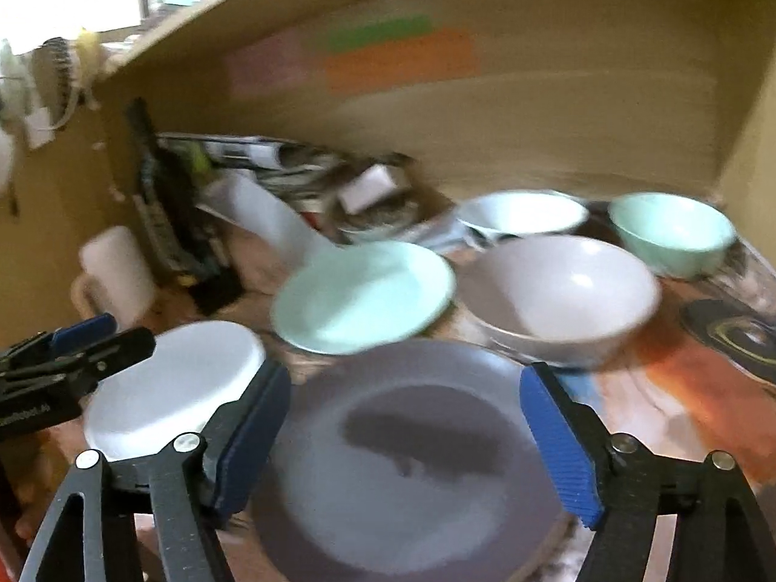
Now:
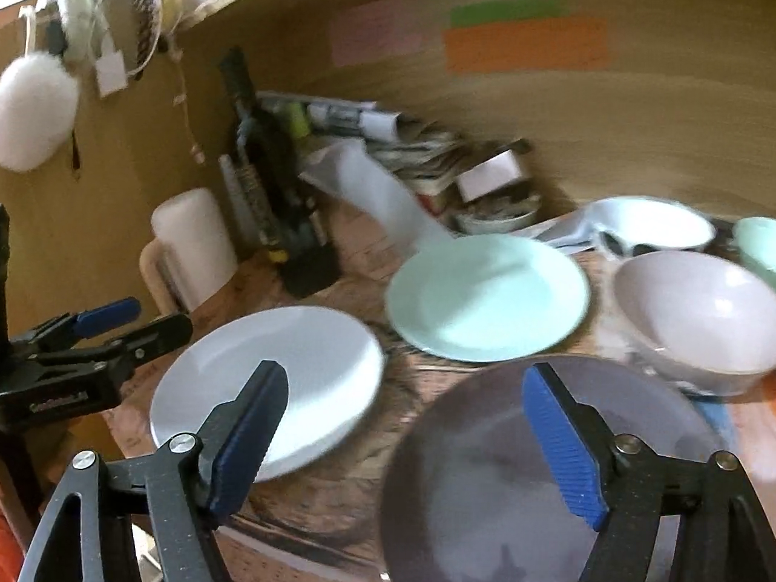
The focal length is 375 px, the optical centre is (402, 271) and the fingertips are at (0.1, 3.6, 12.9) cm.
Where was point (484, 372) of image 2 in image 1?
[349, 362]
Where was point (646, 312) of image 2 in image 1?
[505, 296]
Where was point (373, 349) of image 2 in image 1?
[257, 353]
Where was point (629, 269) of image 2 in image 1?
[487, 258]
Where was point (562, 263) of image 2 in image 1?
[432, 261]
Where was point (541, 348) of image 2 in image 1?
[404, 337]
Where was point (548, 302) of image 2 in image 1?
[417, 296]
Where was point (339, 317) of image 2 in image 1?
[233, 328]
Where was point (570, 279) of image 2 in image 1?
[438, 274]
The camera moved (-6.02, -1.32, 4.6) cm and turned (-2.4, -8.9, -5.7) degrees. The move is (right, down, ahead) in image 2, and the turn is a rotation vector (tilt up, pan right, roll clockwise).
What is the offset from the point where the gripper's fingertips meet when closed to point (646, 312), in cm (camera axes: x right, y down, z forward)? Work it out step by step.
Match in image 1: (505, 296)
Lens distortion: too large to triangulate
Estimated depth ~ 25.4 cm
Right of the camera ~ 19.6 cm
Down from the camera ~ 3.3 cm
From the fingertips = (right, down, depth) - fingertips = (19.6, 3.3, 25.4) - (0.1, 3.6, 12.9) = (19.5, -0.3, 12.5) cm
If I closed now, would that point be between the fingertips? no
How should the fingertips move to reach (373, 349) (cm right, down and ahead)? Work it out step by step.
Match in image 1: (257, 353)
Lens distortion: too large to triangulate
Estimated depth ~ 27.2 cm
Right of the camera = (x - centre x) * depth / focal length = (373 - 402) * 27.2 / 375 = -2.1 cm
Down from the camera = (y - centre y) * depth / focal length = (349 - 271) * 27.2 / 375 = 5.7 cm
From the fingertips = (right, down, depth) - fingertips = (-2.1, 5.7, 27.2) - (0.1, 3.6, 12.9) = (-2.2, 2.1, 14.3) cm
If I closed now, would that point be between the fingertips? no
